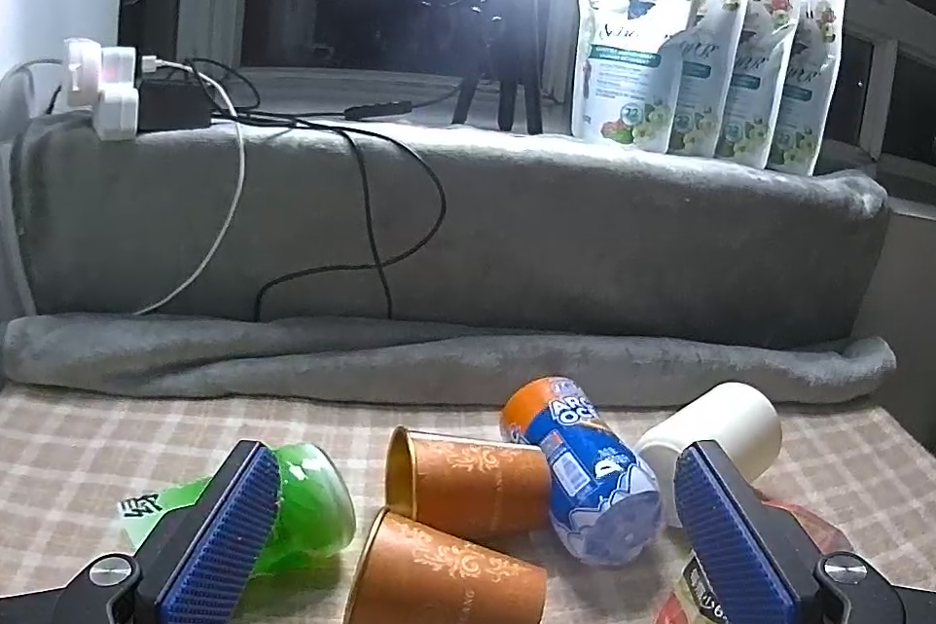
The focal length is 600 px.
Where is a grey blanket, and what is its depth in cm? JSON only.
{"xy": [319, 358], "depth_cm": 44.1}
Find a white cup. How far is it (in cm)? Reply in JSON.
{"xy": [730, 415], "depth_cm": 35.5}
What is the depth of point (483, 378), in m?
0.46
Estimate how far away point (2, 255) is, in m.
0.41
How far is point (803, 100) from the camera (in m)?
0.58
